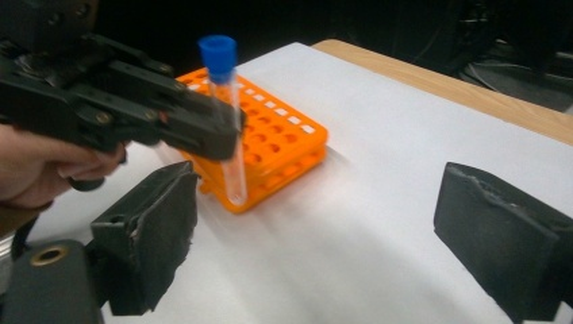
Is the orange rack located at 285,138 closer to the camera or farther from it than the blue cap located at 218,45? Farther
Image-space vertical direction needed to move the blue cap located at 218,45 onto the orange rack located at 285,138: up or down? Down
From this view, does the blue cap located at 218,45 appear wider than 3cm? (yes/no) No
